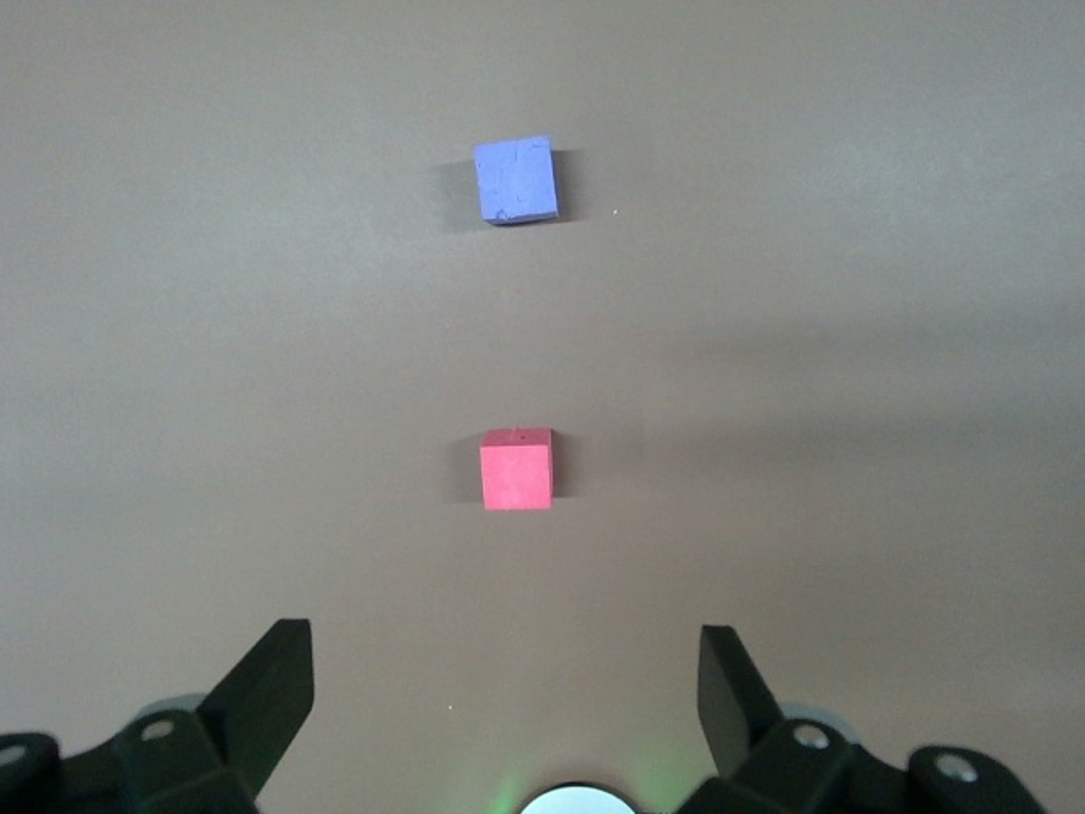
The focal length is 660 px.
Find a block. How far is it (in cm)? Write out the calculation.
Pixel: (517, 194)
Opposite edges: (511, 141), (521, 223)
Apparent size = sqrt((521 - 511)^2 + (223 - 141)^2) = 83 px
Actual size ≈ 6.4 cm
Depth = focal length * actual size / apparent size = 660 * 6.4 / 83 = 50.9 cm
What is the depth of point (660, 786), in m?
0.709
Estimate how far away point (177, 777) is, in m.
0.092
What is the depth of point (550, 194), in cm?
52.7
